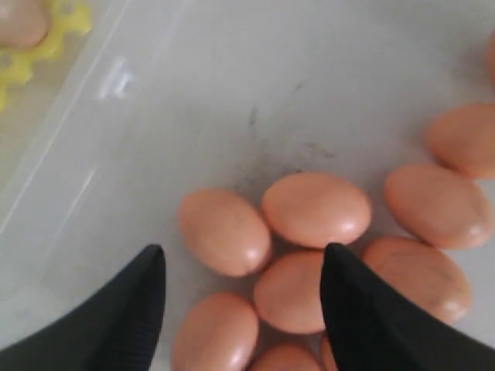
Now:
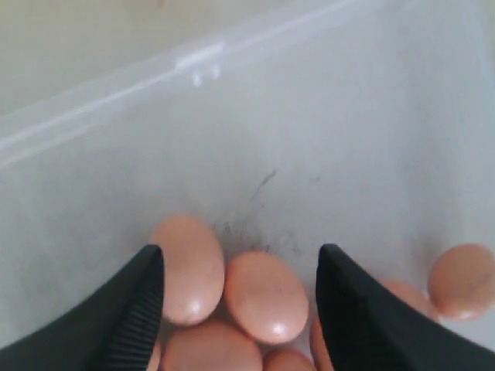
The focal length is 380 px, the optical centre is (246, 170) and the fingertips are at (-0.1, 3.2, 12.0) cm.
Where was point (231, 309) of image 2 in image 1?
[287, 239]
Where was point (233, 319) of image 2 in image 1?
[295, 245]
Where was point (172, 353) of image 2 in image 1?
[260, 299]
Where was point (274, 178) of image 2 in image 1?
[258, 113]
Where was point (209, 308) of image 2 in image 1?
[262, 250]
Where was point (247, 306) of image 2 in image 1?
[300, 229]
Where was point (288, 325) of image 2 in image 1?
[353, 222]
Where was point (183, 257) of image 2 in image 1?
[211, 224]
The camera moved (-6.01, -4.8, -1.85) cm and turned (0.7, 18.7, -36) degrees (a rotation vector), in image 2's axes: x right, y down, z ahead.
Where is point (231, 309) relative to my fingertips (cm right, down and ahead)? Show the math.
Match in image 1: (287, 239)
Lens distortion: small
Without the rotation = (287, 239) rotated by (-0.7, -18.7, 36) degrees = (117, 218)
Shift in x = 117 − 231 = -114 px
Pixels from centre = 117 − 246 = -129 px
Depth = (focal length × move right − pixels from centre × move ahead) / shift = (380 × (-6.01) − (-129) × (-1.85)) / (-114) = (-2283.8 − 238.65) / (-114) = -2522.45 / (-114) = 22.1 cm
Right of the camera = (x − centre x) × depth / focal length = (231 − 246) × 22.1 / 380 = -0.9 cm
Down from the camera = (y − centre y) × depth / focal length = (309 − 170) × 22.1 / 380 = 8.1 cm
Offset = (right, down, depth) − fingertips = (-0.9, 8.1, 22.1) − (-0.1, 3.2, 12.0) = (-0.8, 4.9, 10.1) cm
Between the fingers? no
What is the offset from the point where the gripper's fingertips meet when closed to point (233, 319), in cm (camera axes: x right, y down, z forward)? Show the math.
Match in image 1: (295, 245)
Lens distortion: small
Without the rotation = (295, 245) rotated by (-0.7, -18.7, 36) degrees = (120, 228)
Shift in x = 120 − 233 = -113 px
Pixels from centre = 120 − 246 = -126 px
Depth = (focal length × move right − pixels from centre × move ahead) / shift = (380 × (-6.01) − (-126) × (-1.85)) / (-113) = (-2283.8 − 233.1) / (-113) = -2516.9 / (-113) = 22.3 cm
Right of the camera = (x − centre x) × depth / focal length = (233 − 246) × 22.3 / 380 = -0.8 cm
Down from the camera = (y − centre y) × depth / focal length = (319 − 170) × 22.3 / 380 = 8.7 cm
Offset = (right, down, depth) − fingertips = (-0.8, 8.7, 22.3) − (-0.1, 3.2, 12.0) = (-0.7, 5.5, 10.3) cm
Between the fingers? no
